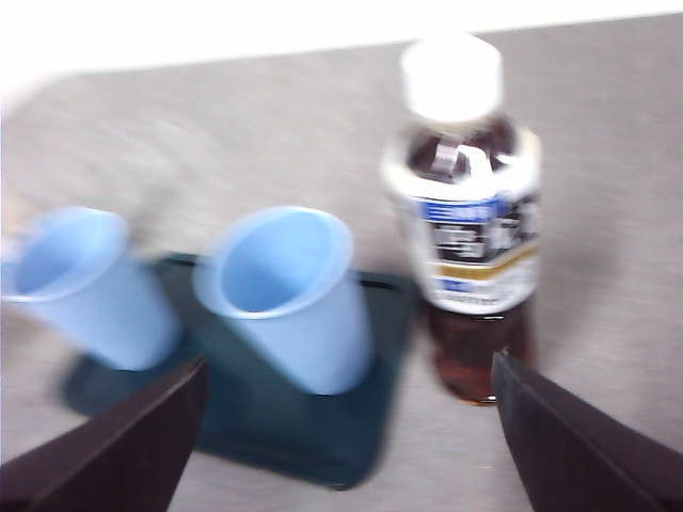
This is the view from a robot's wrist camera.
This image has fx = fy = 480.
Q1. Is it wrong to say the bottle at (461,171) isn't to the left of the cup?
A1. No.

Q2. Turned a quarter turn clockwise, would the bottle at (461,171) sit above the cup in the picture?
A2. No.

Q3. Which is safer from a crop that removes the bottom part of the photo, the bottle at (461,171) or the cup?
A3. The bottle.

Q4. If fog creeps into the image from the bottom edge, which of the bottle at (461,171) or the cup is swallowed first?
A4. The cup.

